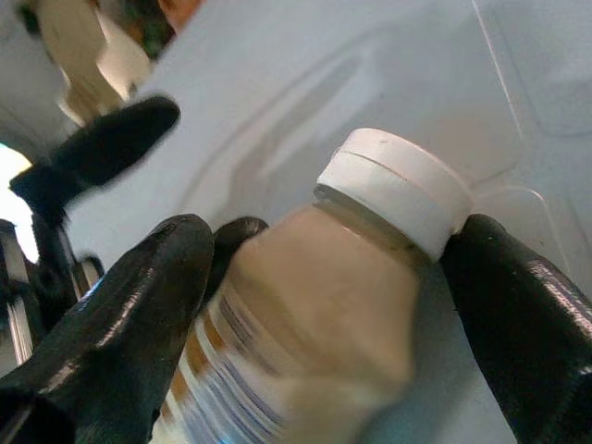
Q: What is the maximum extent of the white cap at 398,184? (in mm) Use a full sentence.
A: Tip to tip, the white cap at 398,184 measures about 35 millimeters.
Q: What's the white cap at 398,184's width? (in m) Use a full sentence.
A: Side to side, the width of the white cap at 398,184 is about 0.018 meters.
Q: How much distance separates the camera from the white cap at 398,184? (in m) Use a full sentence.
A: The camera is separated from the white cap at 398,184 by 0.085 meters.
